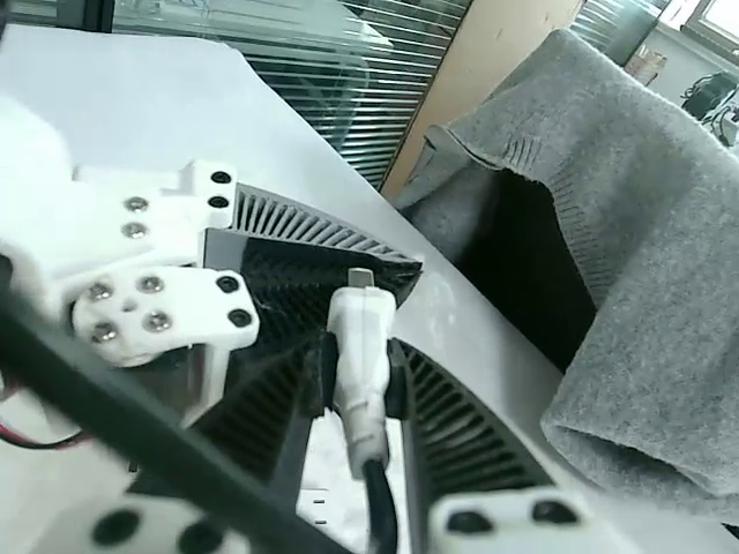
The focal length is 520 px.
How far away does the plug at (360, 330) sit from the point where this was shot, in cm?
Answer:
12.5 centimetres.
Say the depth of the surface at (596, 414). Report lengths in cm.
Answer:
37.5 centimetres.
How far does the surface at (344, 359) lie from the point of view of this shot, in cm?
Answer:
12.1 centimetres.
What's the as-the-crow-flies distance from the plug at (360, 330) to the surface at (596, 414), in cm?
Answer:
30.9 centimetres.
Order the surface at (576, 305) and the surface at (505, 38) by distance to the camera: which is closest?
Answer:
The surface at (576, 305).
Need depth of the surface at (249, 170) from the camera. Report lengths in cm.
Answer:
48.6 centimetres.
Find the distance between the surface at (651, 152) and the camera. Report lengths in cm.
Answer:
38.4 centimetres.
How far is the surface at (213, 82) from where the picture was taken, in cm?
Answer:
56.2 centimetres.
